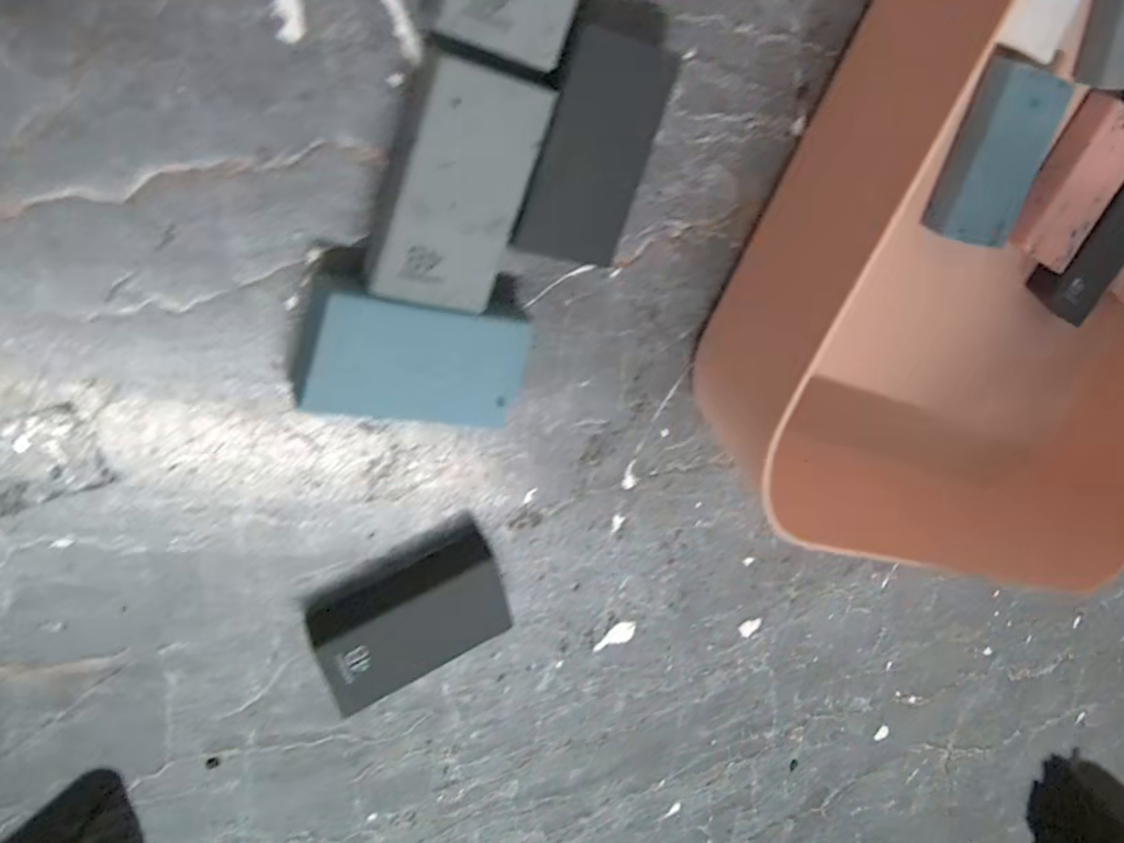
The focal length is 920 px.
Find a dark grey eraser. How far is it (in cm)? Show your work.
Location: (415, 608)
Edge pixels: (319, 663), (496, 570)
Span in pixels = √((496 - 319)² + (663 - 570)²) = 200 px
Physical span ≈ 4.3 cm
Distance from the camera = focal length × physical span / span in pixels = 920 × 4.3 / 200 = 19.8 cm
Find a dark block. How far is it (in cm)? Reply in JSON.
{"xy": [1071, 290], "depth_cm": 27.2}
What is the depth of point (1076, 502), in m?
0.307
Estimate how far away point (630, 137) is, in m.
0.185
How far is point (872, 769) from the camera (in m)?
0.363
